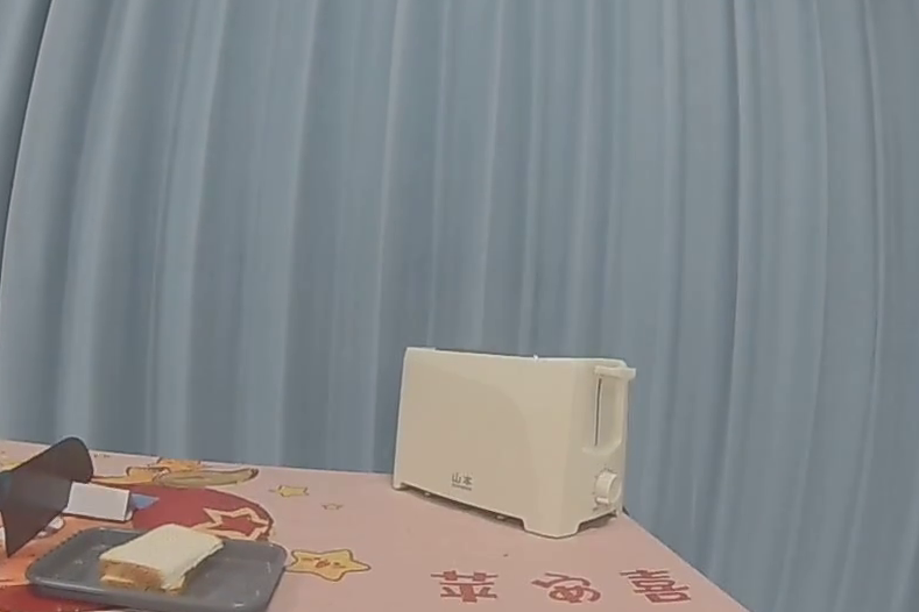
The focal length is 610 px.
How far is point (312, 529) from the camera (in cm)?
49.8
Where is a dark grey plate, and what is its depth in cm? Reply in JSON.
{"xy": [234, 585], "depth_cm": 34.9}
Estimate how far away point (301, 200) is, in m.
1.186
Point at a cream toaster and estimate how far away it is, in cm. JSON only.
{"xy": [514, 436], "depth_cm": 55.0}
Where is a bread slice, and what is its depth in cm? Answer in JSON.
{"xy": [156, 561], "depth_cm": 33.9}
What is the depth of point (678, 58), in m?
1.222
